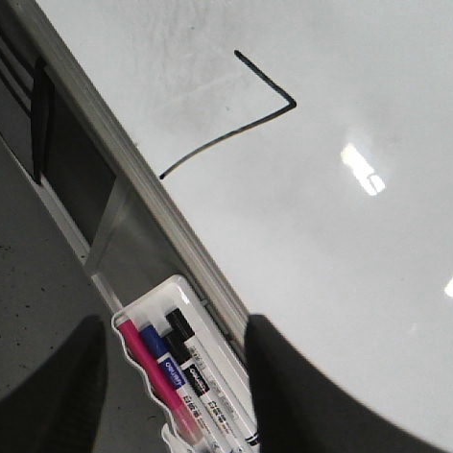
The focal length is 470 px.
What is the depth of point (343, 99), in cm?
27.4
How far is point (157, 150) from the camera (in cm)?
33.1
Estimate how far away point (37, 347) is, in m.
1.057
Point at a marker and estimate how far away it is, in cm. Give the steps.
Position in the image: (189, 429)
Edge pixels: (120, 317), (197, 443)
Apparent size = sqrt((197 - 120)**2 + (443 - 317)**2) = 148 px
Real size ~ 13.5 cm
Distance = focal length * real size / apparent size = 470 * 13.5 / 148 = 42.9 cm
